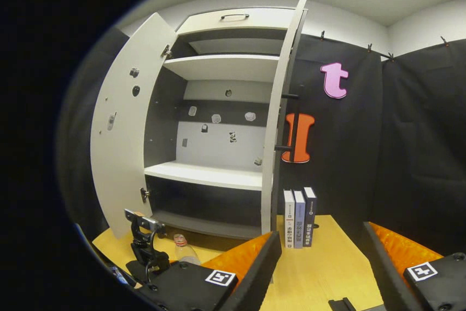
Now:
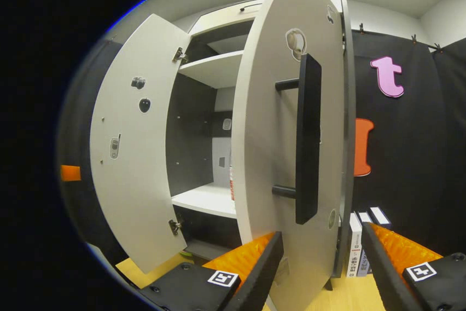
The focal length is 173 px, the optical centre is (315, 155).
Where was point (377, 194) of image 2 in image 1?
[313, 179]
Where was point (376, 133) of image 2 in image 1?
[316, 127]
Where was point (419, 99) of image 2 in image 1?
[360, 102]
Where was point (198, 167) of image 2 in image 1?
[166, 146]
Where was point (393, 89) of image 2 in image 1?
[337, 91]
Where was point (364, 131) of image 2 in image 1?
[306, 125]
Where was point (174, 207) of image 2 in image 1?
[146, 177]
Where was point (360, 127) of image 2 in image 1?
[302, 121]
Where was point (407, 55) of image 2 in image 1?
[357, 62]
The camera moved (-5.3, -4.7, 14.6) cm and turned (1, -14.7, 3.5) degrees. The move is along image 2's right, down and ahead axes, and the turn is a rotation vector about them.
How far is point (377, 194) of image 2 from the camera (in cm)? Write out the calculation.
In image 1: (313, 179)
Lens distortion: too large to triangulate
Depth ≈ 76.9 cm
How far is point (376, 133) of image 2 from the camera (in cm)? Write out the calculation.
In image 1: (316, 127)
Lens distortion: too large to triangulate
Depth ≈ 75.3 cm
